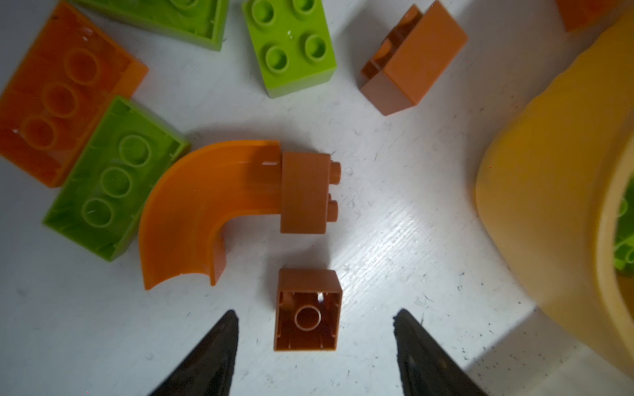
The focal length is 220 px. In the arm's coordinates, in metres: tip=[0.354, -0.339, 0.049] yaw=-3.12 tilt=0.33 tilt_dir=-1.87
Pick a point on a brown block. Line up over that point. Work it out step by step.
Brown block: pixel (309, 289)
Spot straight below the gripper: (310, 296)
Offset right in the picture ≈ -0.001 m
Offset up in the picture ≈ 0.005 m
Picture right, in the arm's axes = (cos(yaw), sin(yaw)) = (cos(-3.12), sin(-3.12)) = (-1.000, -0.022)
Picture up, in the arm's axes = (-sin(yaw), cos(yaw)) = (0.022, -1.000)
Move = offset right * picture right + offset up * picture up = -0.001 * (-1.000, -0.022) + 0.005 * (0.022, -1.000) = (0.001, -0.005) m
Goal = tip + move = (0.354, -0.339) + (0.001, -0.005) = (0.355, -0.344) m
Distance to move = sqrt(0.001^2 + (-0.005)^2) = 0.005 m
Lined up already (within 0.02 m)? 0.005 < 0.02, so yes
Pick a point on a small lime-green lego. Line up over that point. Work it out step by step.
Small lime-green lego: pixel (287, 25)
Spot straight below the gripper: (310, 296)
Offset right in the picture ≈ -0.010 m
Offset up in the picture ≈ 0.113 m
Picture right, in the arm's axes = (cos(yaw), sin(yaw)) = (cos(-3.12), sin(-3.12)) = (-1.000, -0.022)
Picture up, in the arm's axes = (-sin(yaw), cos(yaw)) = (0.022, -1.000)
Move = offset right * picture right + offset up * picture up = -0.010 * (-1.000, -0.022) + 0.113 * (0.022, -1.000) = (0.012, -0.113) m
Goal = tip + move = (0.354, -0.339) + (0.012, -0.113) = (0.366, -0.452) m
Distance to move = sqrt(0.012^2 + (-0.113)^2) = 0.114 m
Lined up already (within 0.02 m)? 0.114 >= 0.02, so no
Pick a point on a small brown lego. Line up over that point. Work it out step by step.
Small brown lego: pixel (309, 171)
Spot straight below the gripper: (310, 296)
Offset right in the picture ≈ -0.002 m
Offset up in the picture ≈ 0.059 m
Picture right, in the arm's axes = (cos(yaw), sin(yaw)) = (cos(-3.12), sin(-3.12)) = (-1.000, -0.022)
Picture up, in the arm's axes = (-sin(yaw), cos(yaw)) = (0.022, -1.000)
Move = offset right * picture right + offset up * picture up = -0.002 * (-1.000, -0.022) + 0.059 * (0.022, -1.000) = (0.003, -0.059) m
Goal = tip + move = (0.354, -0.339) + (0.003, -0.059) = (0.357, -0.398) m
Distance to move = sqrt(0.003^2 + (-0.059)^2) = 0.059 m
Lined up already (within 0.02 m)? 0.059 >= 0.02, so no
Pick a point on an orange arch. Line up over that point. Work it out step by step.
Orange arch: pixel (223, 183)
Spot straight below the gripper: (310, 296)
Offset right in the picture ≈ -0.042 m
Offset up in the picture ≈ 0.052 m
Picture right, in the arm's axes = (cos(yaw), sin(yaw)) = (cos(-3.12), sin(-3.12)) = (-1.000, -0.022)
Picture up, in the arm's axes = (-sin(yaw), cos(yaw)) = (0.022, -1.000)
Move = offset right * picture right + offset up * picture up = -0.042 * (-1.000, -0.022) + 0.052 * (0.022, -1.000) = (0.043, -0.051) m
Goal = tip + move = (0.354, -0.339) + (0.043, -0.051) = (0.397, -0.390) m
Distance to move = sqrt(0.043^2 + (-0.051)^2) = 0.067 m
Lined up already (within 0.02 m)? 0.067 >= 0.02, so no
